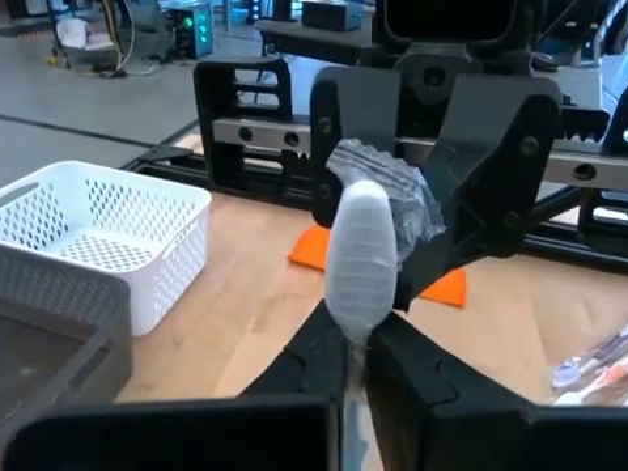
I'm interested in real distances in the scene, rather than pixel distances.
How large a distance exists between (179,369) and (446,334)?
251 mm

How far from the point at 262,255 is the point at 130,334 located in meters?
0.194

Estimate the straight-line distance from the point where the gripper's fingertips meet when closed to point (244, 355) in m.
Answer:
0.287

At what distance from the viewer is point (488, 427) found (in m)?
0.042

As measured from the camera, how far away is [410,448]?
0.217 ft

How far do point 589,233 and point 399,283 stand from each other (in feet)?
0.328

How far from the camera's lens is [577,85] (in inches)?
40.65

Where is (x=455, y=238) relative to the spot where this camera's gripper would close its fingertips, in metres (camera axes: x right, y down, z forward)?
(0.033, -0.019, 0.017)

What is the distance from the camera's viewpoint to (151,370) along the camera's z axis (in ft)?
1.153

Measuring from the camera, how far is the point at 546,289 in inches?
18.99

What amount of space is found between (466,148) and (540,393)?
337 mm

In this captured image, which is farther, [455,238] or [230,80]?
[230,80]

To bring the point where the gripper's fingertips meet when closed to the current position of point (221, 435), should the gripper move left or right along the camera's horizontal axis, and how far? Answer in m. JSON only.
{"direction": "left", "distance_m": 0.017}

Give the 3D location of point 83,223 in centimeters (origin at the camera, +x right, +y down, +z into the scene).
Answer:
(-27.2, -1.5, 49.5)

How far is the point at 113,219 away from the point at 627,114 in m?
0.487

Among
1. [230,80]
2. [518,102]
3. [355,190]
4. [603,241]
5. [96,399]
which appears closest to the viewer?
[355,190]

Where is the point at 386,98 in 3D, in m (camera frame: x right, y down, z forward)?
(0.022, -0.041, 0.127)

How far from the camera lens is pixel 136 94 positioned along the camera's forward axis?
3489mm

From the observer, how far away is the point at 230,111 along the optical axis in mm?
177

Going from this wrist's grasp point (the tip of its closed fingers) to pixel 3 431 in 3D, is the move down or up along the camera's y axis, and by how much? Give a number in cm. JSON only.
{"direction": "down", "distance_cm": 8.4}

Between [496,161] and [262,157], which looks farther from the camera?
[262,157]

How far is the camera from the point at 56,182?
46.0 centimetres

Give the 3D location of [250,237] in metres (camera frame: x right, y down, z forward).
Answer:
(-0.078, 0.002, 0.522)

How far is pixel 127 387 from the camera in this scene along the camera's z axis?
337 mm

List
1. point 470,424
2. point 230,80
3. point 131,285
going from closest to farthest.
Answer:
1. point 470,424
2. point 230,80
3. point 131,285

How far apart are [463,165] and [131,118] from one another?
3.378m
